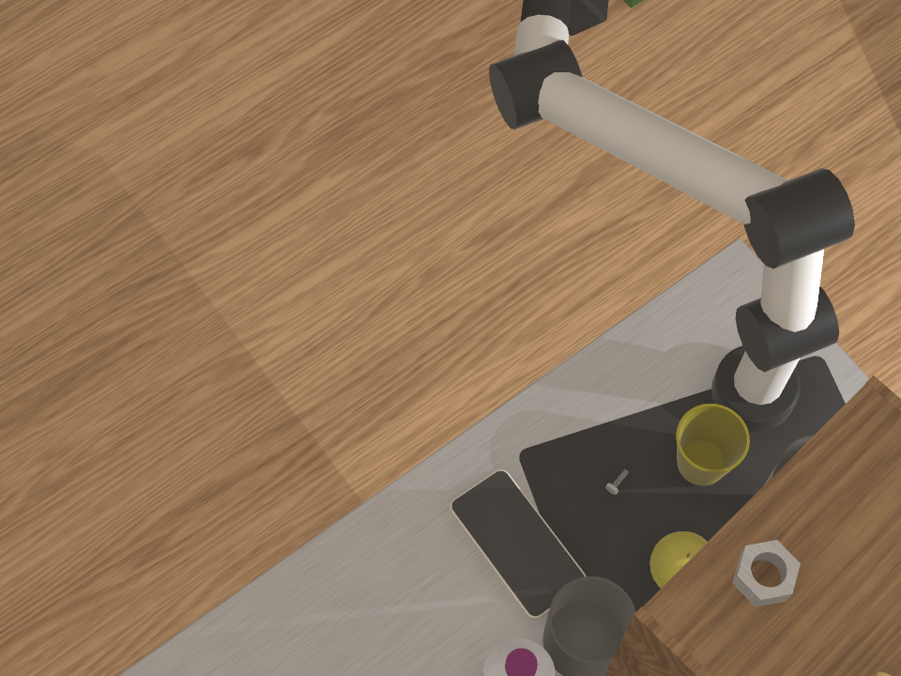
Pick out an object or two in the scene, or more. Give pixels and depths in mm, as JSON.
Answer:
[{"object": "mug", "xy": [587, 625], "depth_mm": 1617}, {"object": "cup", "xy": [710, 443], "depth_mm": 1698}]

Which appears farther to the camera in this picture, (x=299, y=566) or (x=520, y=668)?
(x=299, y=566)

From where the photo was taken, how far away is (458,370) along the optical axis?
7.829 ft

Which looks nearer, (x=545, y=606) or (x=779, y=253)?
(x=779, y=253)

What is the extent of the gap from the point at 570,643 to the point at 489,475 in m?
0.199

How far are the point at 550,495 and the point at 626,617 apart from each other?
16.8 cm

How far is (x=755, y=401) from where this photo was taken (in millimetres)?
1677

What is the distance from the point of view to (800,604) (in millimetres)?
1071

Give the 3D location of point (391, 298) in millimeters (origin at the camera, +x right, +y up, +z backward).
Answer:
(-92, 62, -2434)

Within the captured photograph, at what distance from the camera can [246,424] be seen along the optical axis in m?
2.349

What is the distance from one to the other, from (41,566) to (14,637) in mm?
108

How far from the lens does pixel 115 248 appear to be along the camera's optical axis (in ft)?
8.092

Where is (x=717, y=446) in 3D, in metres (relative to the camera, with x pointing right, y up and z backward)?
(0.290, -0.118, -1.695)

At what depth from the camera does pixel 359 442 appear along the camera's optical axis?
2338 millimetres

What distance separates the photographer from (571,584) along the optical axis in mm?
1543

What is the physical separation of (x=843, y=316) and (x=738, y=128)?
1.205 ft

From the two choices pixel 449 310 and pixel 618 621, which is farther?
pixel 449 310

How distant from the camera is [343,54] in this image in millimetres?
2614
